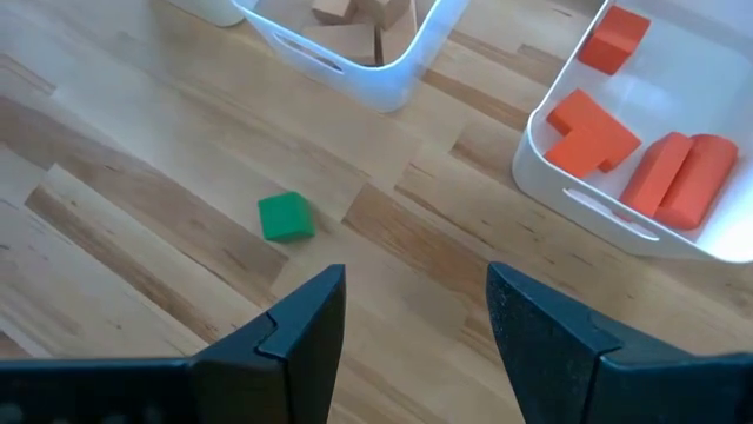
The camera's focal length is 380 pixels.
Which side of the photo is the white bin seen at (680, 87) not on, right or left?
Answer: left
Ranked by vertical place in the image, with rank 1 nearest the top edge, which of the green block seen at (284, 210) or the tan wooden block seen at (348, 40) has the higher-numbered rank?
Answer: the green block
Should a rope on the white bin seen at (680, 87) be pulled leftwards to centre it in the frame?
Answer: yes
